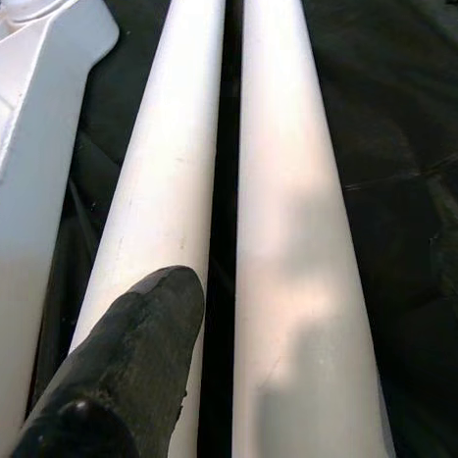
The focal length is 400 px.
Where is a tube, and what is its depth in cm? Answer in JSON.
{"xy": [158, 220], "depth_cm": 15.2}
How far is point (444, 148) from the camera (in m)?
0.18
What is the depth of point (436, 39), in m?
0.23
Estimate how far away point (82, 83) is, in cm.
25.1
